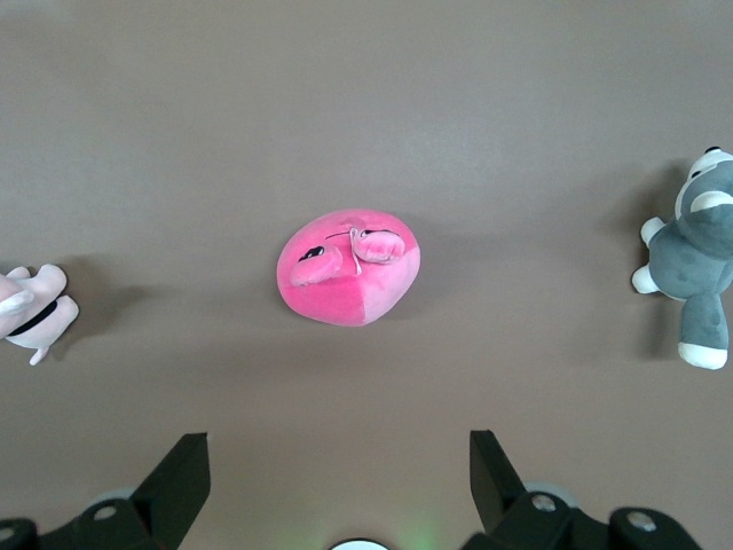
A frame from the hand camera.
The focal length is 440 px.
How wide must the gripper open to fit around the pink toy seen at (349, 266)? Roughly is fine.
~199 mm

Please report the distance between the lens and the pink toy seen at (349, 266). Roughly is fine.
~572 mm

